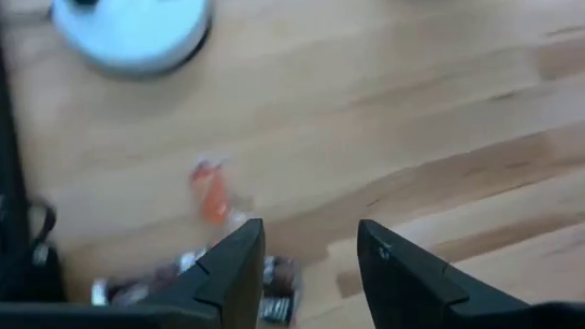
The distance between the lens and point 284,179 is 0.29 m.
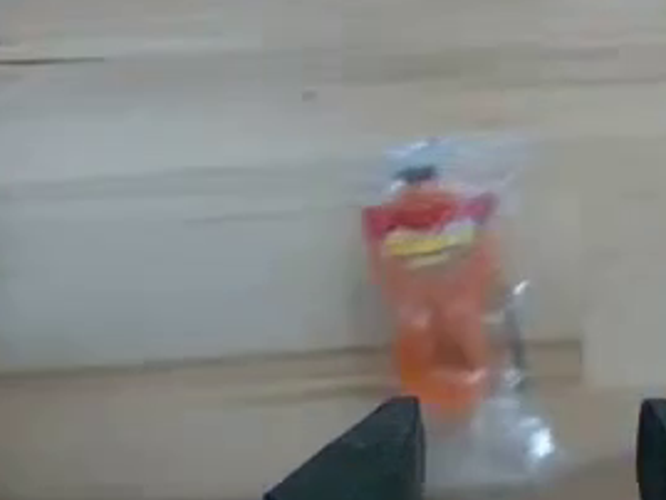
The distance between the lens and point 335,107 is 0.17 m.
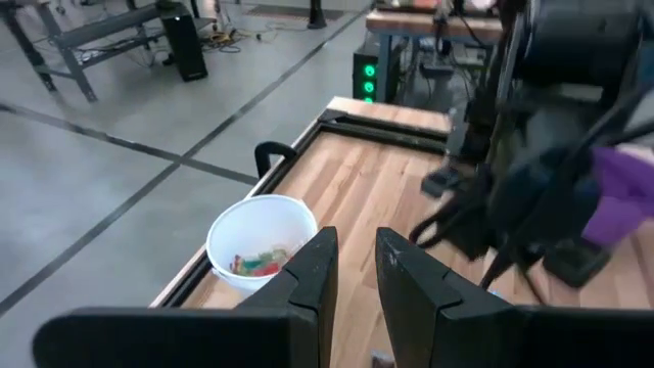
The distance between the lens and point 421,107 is 2.44 m.
